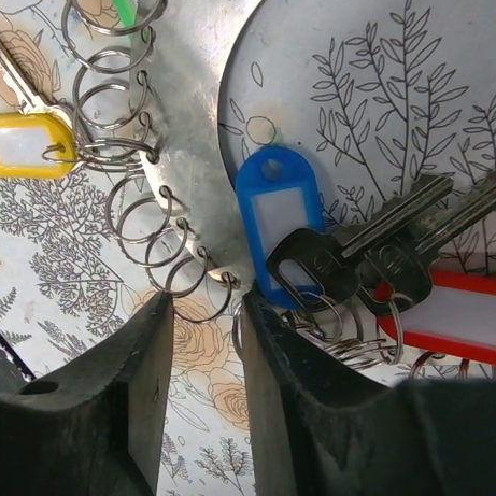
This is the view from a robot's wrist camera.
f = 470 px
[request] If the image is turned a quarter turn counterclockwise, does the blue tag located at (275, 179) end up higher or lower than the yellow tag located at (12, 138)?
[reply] Higher.
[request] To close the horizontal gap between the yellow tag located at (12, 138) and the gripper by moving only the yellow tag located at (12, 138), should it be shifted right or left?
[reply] Right.
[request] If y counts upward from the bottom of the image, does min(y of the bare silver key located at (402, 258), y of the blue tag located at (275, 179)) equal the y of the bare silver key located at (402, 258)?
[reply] Yes.
